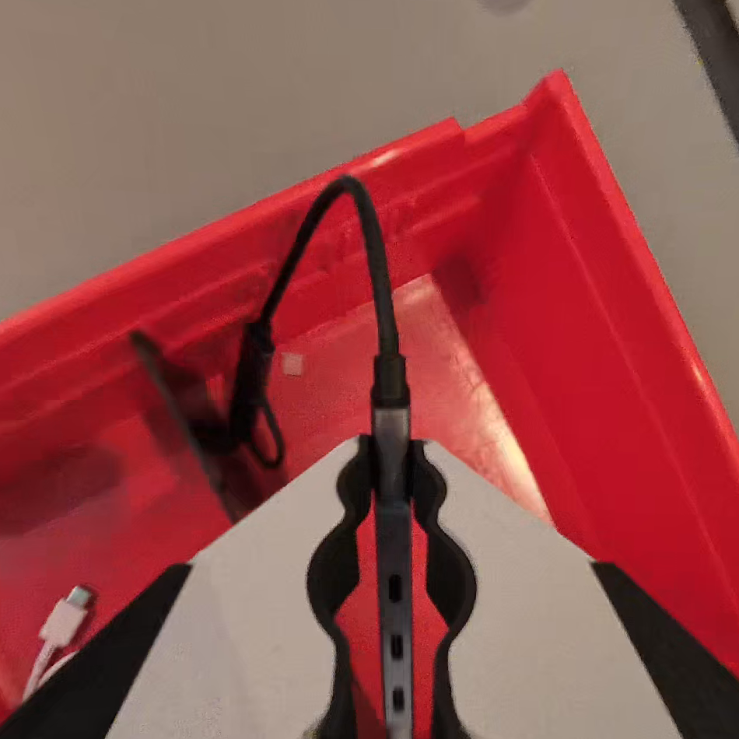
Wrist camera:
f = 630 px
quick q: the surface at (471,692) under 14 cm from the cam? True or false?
true
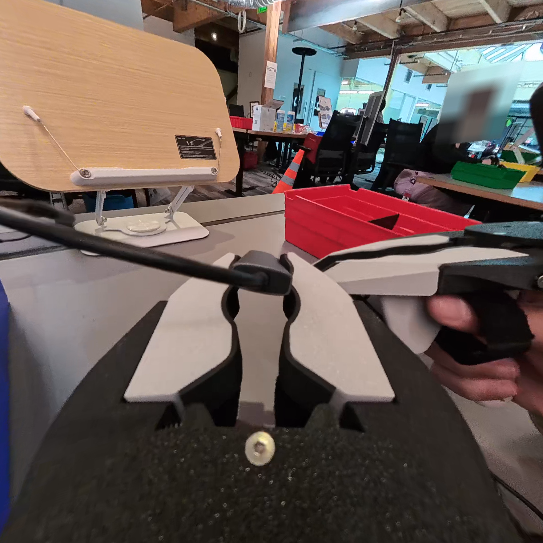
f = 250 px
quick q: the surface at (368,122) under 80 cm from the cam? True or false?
false
